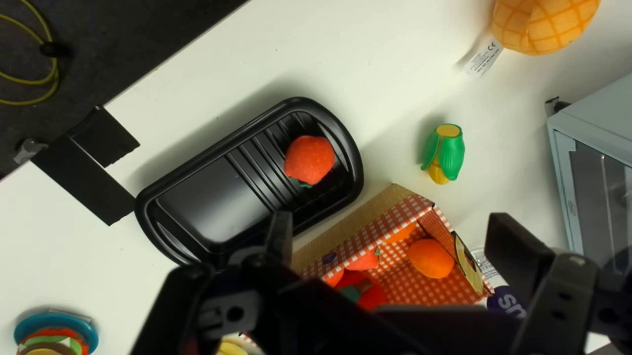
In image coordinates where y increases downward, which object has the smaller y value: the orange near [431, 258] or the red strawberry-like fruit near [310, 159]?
the red strawberry-like fruit
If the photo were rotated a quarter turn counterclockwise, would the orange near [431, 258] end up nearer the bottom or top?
top
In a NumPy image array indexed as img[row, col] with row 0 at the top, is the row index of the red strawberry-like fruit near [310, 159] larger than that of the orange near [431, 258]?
no
